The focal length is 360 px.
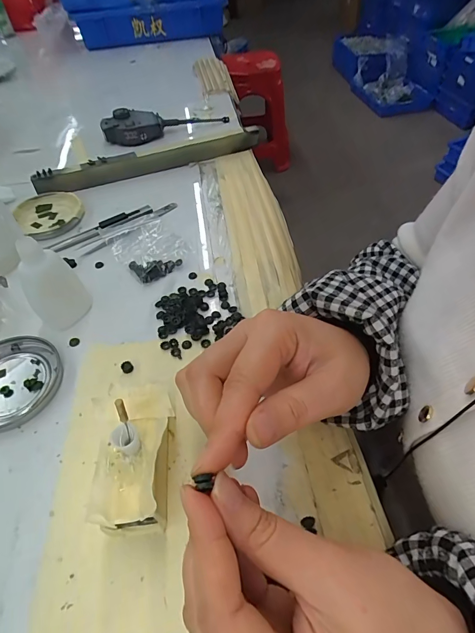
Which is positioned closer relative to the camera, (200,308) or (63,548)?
(63,548)

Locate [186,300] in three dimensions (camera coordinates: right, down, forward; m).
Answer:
(-0.045, -0.014, 0.319)

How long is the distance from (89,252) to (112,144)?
0.244 meters

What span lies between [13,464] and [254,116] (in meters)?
2.132

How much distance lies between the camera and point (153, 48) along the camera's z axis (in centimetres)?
89.3

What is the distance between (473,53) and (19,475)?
273.9 cm

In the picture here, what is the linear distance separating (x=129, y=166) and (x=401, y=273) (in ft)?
1.166

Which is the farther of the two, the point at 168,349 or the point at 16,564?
the point at 168,349

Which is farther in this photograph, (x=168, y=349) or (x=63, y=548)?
(x=168, y=349)

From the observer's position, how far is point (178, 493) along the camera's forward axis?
22.3 centimetres

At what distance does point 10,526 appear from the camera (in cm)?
21.8

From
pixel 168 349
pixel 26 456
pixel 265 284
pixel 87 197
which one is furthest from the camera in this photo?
pixel 87 197

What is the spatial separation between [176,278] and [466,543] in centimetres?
28.4

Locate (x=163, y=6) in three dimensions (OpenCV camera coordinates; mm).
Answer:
(-173, -722, 837)

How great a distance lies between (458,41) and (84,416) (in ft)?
9.347

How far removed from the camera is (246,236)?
37.7cm

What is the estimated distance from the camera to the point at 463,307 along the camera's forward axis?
20.9 centimetres

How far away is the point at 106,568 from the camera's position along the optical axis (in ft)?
0.660

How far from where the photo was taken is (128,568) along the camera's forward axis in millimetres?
201

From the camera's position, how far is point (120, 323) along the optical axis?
317mm

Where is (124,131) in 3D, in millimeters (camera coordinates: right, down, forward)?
(-161, -264, 514)

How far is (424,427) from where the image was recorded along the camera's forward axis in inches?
8.35

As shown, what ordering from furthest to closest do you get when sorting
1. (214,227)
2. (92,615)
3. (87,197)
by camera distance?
(87,197) > (214,227) > (92,615)
